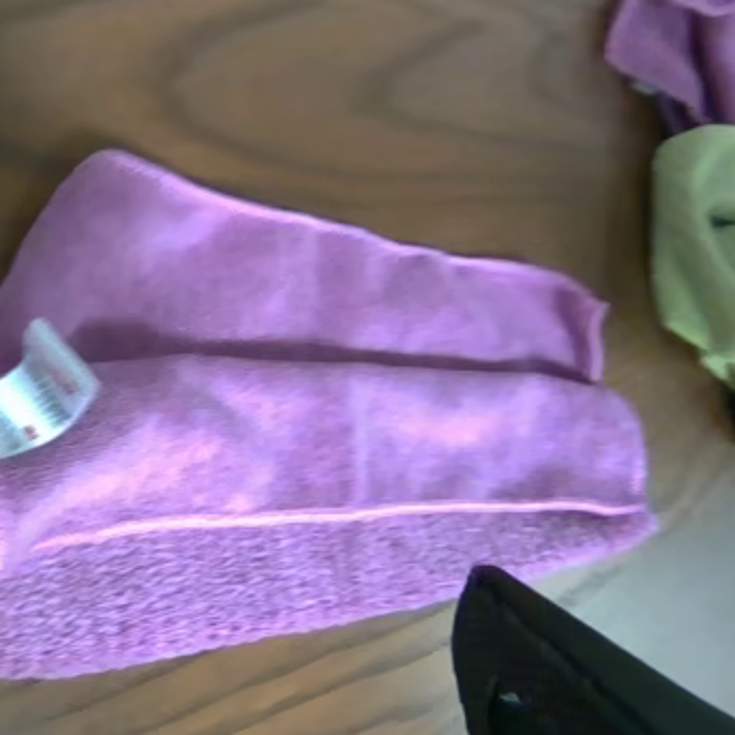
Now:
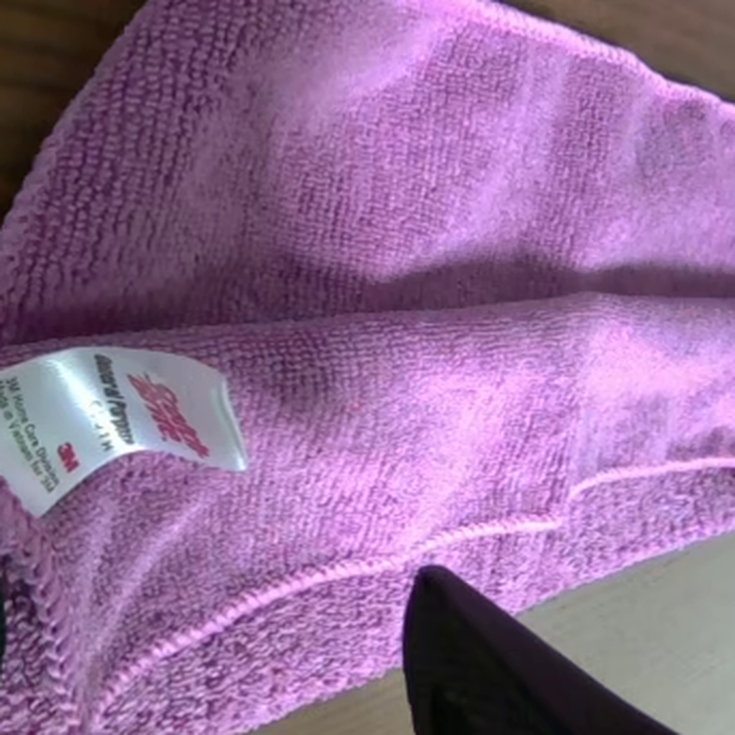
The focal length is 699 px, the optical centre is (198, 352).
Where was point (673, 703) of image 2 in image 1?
out of view
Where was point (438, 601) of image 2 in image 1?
on the gripper
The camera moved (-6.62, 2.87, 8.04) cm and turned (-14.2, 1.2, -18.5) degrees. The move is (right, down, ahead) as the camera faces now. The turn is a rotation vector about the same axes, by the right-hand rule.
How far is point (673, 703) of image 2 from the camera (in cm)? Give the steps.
Match in image 1: out of view, so can't triangulate
Depth by eye: about 32.1 cm
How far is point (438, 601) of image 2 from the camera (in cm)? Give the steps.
Match in image 1: it moves with the camera, so can't triangulate
Depth by eye: about 8.3 cm
